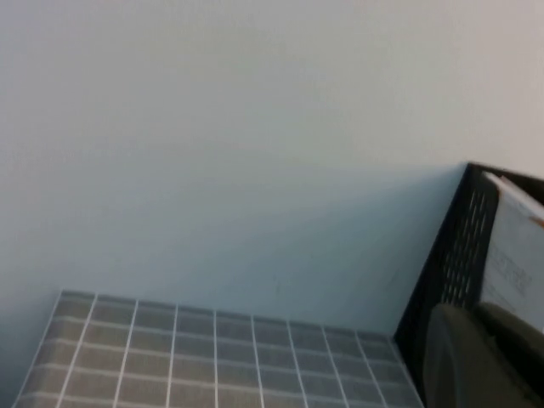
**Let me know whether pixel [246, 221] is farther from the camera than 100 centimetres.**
Nope.

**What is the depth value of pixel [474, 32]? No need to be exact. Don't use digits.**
Fifty-five centimetres.

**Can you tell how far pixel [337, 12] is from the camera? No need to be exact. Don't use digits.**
Fifty-one centimetres.

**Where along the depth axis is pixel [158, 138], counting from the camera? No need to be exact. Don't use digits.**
Fifty-four centimetres.

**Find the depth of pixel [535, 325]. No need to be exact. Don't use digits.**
Forty-six centimetres.

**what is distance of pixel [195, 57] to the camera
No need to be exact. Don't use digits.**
Fifty-two centimetres.

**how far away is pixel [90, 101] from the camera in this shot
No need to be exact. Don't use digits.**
Fifty-two centimetres.

